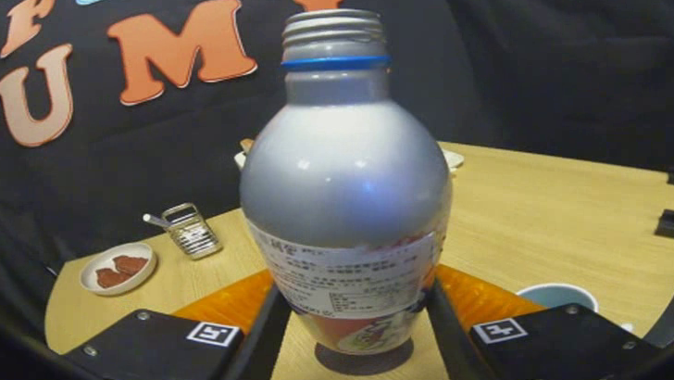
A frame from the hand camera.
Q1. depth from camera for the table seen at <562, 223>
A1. 32.3cm

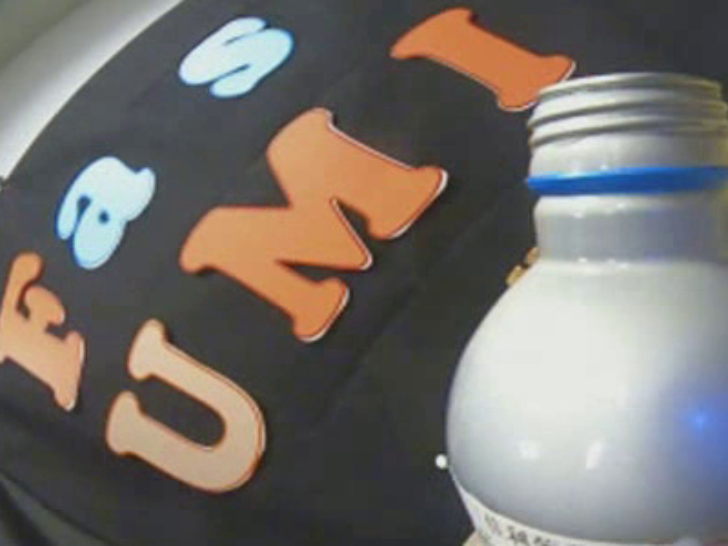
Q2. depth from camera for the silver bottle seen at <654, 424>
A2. 6.1cm

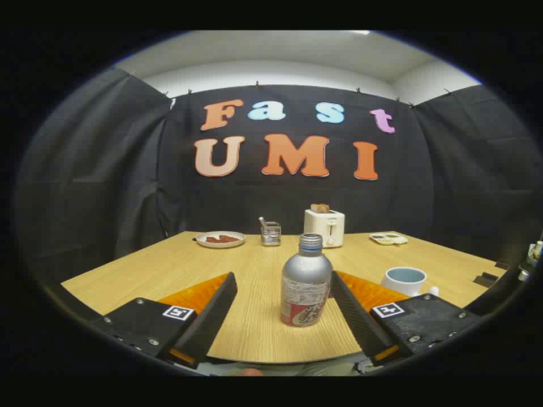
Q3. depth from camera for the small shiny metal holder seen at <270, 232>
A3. 69.5cm

